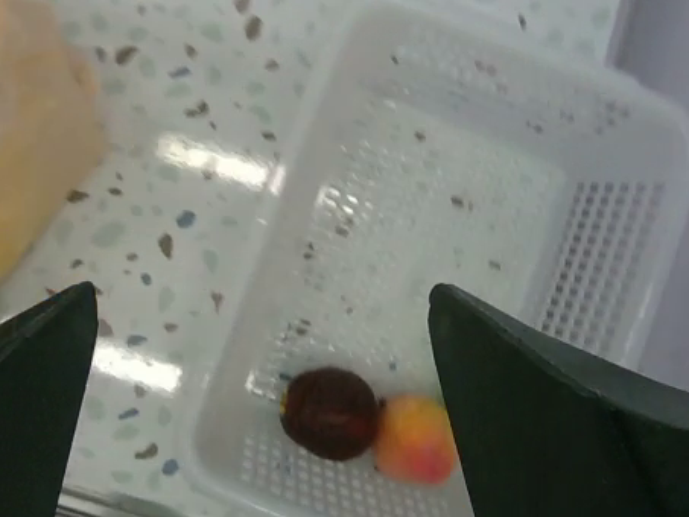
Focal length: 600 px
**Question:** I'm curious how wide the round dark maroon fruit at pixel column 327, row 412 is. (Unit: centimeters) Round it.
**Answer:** The round dark maroon fruit at pixel column 327, row 412 is approximately 7 centimeters in width.

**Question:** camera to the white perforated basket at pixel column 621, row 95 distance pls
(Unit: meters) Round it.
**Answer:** The white perforated basket at pixel column 621, row 95 lies at roughly 0.40 meters from the camera.

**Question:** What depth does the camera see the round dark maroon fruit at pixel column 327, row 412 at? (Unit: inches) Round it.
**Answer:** Relative to the camera, the round dark maroon fruit at pixel column 327, row 412 sits at a depth of 16 inches.

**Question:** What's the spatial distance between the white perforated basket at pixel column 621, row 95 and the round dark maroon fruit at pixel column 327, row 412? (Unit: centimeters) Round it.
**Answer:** The round dark maroon fruit at pixel column 327, row 412 lies at a distance from the white perforated basket at pixel column 621, row 95 of about 29 centimeters.

